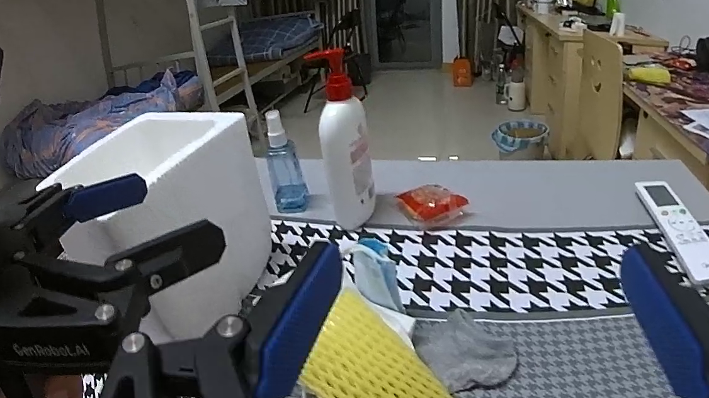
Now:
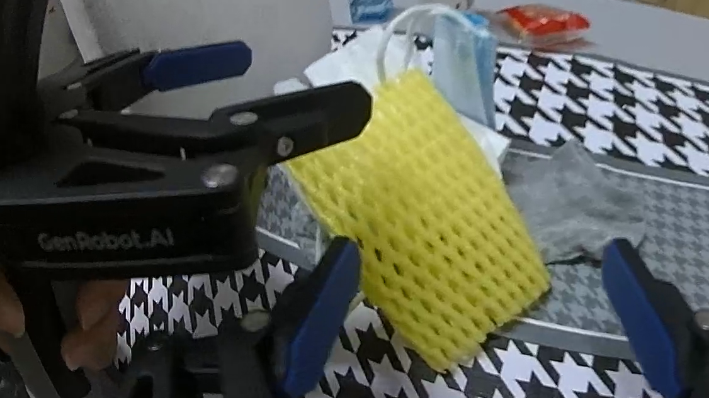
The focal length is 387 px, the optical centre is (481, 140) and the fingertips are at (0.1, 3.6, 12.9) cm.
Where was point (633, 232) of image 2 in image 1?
[507, 364]
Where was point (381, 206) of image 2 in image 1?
[345, 378]
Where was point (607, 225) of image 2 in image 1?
[489, 363]
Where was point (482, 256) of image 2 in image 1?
[409, 396]
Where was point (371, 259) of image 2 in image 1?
out of view
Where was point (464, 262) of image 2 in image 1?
out of view
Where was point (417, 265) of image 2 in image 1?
out of view
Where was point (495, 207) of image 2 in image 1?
[412, 367]
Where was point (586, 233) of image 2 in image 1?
[474, 371]
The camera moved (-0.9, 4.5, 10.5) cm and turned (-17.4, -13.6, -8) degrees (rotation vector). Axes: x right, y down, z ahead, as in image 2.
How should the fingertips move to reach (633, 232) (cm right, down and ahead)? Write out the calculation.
Match in image 1: (507, 364)
Lens distortion: too large to triangulate
Depth ≈ 17.8 cm
Right of the camera ≈ 7.6 cm
Down from the camera ≈ 4.6 cm
Offset = (right, down, depth) − fingertips = (7.6, 4.6, 17.8) − (0.1, 3.6, 12.9) = (7.5, 1.0, 4.9) cm
Between the fingers? no
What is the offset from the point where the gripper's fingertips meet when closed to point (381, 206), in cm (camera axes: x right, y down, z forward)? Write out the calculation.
Match in image 1: (345, 378)
Lens distortion: too large to triangulate
Depth ≈ 13.8 cm
Right of the camera = (x − centre x) × depth ÷ focal length = (381 − 481) × 13.8 ÷ 387 = -3.6 cm
Down from the camera = (y − centre y) × depth ÷ focal length = (206 − 140) × 13.8 ÷ 387 = 2.4 cm
Offset = (right, down, depth) − fingertips = (-3.6, 2.4, 13.8) − (0.1, 3.6, 12.9) = (-3.7, -1.2, 0.9) cm
Between the fingers? maybe
